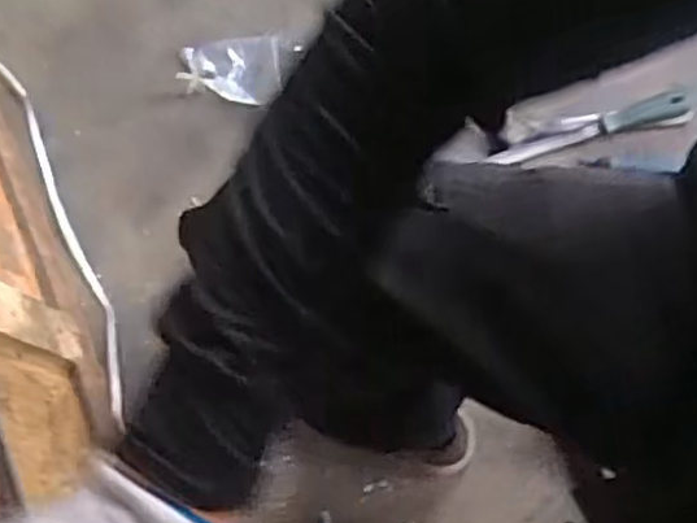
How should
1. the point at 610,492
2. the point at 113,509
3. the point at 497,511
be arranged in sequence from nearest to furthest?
the point at 113,509 → the point at 610,492 → the point at 497,511

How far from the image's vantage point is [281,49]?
3.390 ft

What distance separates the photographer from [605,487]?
0.537 metres

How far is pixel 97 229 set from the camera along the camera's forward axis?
3.207 feet

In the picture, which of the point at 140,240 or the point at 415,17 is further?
the point at 140,240

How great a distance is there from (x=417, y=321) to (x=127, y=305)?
0.559 m

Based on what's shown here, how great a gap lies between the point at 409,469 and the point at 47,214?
532 mm

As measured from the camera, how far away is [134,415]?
3.179ft

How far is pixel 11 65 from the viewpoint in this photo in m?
1.130

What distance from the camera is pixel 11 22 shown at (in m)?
1.092

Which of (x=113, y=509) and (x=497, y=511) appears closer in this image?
(x=113, y=509)

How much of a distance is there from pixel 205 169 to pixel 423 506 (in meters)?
0.462

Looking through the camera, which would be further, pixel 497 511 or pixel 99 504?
pixel 497 511

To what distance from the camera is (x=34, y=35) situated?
1.098 metres

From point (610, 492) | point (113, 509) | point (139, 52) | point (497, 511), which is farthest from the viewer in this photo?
point (139, 52)

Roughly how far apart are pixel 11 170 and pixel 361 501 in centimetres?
56.3

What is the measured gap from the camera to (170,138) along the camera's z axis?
1.029 meters

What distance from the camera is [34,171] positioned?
1063 millimetres

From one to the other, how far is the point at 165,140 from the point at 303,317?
725 millimetres

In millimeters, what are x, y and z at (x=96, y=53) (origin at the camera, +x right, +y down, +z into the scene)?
(-333, -274, 1112)

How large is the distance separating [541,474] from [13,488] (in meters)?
0.567

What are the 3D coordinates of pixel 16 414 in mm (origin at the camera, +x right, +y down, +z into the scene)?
(-297, 137, 754)

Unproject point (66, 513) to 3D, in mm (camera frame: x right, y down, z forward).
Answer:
(-115, 102, 345)
